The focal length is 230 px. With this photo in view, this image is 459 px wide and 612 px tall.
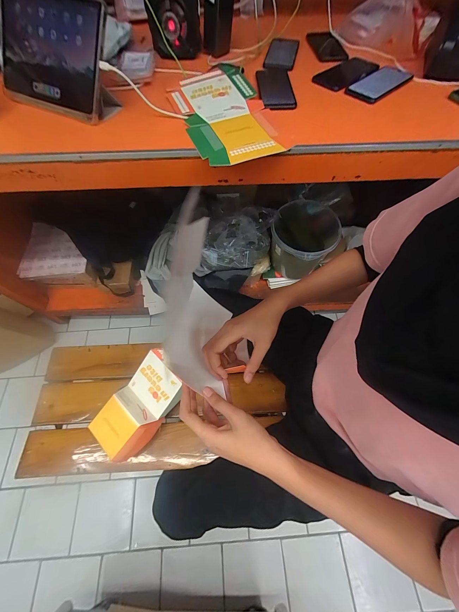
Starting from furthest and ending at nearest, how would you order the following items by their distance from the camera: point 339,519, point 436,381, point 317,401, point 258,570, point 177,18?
1. point 258,570
2. point 177,18
3. point 317,401
4. point 339,519
5. point 436,381

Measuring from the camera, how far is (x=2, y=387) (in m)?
1.016

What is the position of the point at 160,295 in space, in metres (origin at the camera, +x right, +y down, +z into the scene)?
(-0.299, -0.044, 1.016)

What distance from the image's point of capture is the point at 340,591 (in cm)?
75.0

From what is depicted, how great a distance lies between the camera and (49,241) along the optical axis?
96.5 cm

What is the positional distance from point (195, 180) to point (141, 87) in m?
0.301

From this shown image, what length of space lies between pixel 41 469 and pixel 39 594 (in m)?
0.622

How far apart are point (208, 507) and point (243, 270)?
72.7cm

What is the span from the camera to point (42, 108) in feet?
1.608

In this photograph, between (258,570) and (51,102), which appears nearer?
(51,102)

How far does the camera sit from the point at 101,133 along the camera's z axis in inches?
19.86

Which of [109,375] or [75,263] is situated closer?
[109,375]

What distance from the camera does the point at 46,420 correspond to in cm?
55.6

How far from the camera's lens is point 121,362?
2.007 ft

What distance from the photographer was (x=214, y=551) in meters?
0.812

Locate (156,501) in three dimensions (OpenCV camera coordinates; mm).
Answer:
(-151, 403, 479)

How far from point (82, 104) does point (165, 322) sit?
79.5 centimetres

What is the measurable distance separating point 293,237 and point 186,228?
0.498 metres

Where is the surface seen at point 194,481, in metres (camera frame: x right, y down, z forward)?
(-0.075, 0.374, 0.495)

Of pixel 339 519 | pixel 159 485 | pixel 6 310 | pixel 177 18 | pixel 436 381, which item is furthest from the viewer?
pixel 6 310

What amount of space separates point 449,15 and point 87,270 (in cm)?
126.6

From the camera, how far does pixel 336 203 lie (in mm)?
1037

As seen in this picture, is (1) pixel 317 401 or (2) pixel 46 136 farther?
(2) pixel 46 136
